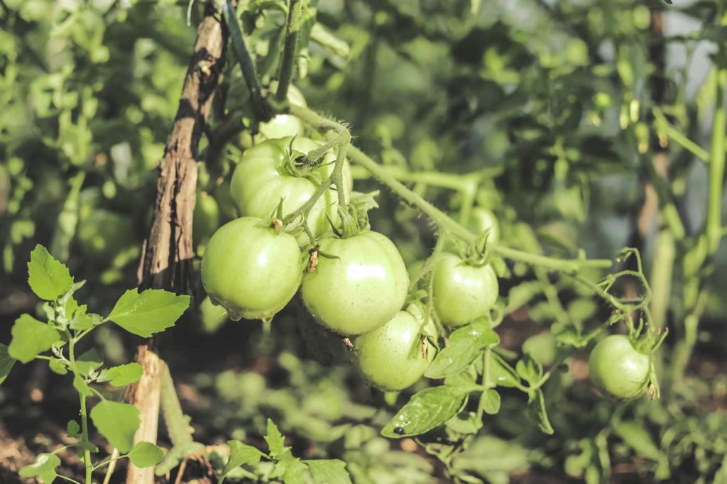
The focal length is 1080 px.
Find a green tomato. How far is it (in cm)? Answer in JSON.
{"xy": [283, 184], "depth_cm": 63.7}
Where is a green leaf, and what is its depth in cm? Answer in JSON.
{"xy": [426, 411], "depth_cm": 68.1}
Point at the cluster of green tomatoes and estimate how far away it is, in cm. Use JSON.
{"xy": [332, 265], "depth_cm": 60.7}
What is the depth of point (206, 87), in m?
0.69
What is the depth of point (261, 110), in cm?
68.8
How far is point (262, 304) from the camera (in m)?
0.60
